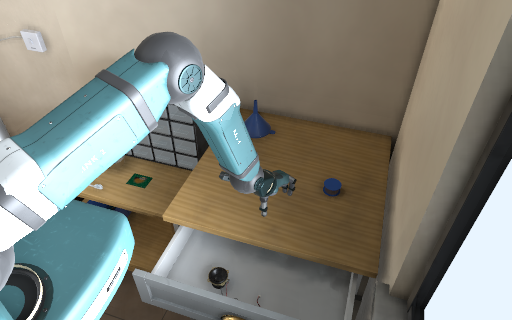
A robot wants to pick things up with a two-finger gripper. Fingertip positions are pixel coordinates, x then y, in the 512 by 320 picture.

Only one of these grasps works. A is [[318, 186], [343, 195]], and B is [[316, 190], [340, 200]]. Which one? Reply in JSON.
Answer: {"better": "A", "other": "slips"}

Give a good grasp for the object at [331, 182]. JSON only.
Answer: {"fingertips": [[320, 186], [343, 191]]}

